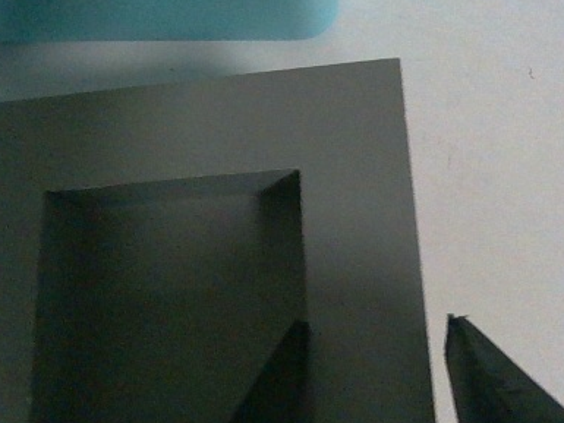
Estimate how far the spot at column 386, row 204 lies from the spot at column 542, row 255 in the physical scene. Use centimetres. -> 10.1 cm
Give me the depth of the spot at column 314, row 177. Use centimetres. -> 10.3 cm
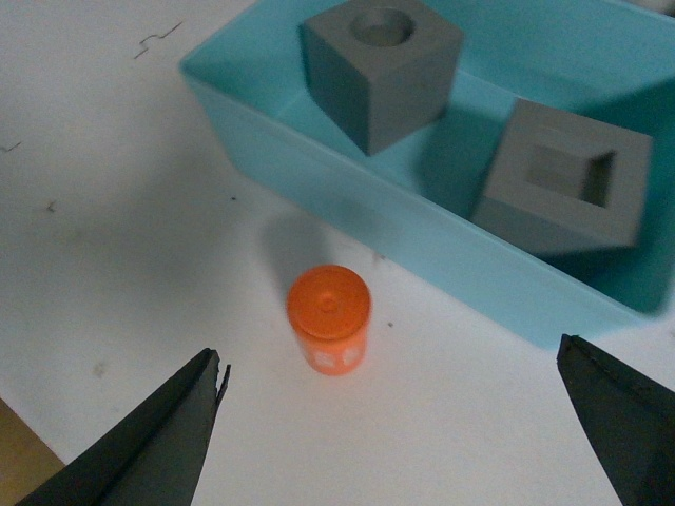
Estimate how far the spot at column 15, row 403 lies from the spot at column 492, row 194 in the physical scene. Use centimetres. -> 34.6 cm
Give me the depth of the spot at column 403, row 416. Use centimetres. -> 27.8 cm
